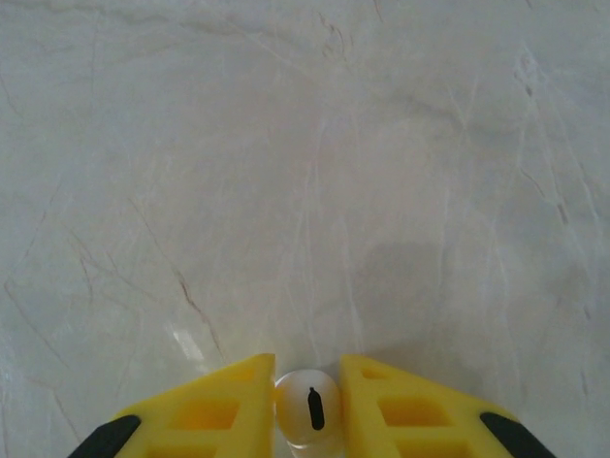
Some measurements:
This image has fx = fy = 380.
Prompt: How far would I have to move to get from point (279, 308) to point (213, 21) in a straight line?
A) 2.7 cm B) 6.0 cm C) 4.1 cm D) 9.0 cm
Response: D

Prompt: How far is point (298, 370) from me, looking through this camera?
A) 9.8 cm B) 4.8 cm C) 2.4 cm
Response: A

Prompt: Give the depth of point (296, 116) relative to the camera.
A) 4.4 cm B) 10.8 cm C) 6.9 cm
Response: B

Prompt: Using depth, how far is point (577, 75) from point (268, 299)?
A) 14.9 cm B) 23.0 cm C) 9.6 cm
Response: C

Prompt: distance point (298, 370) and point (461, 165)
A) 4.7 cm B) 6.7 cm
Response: B

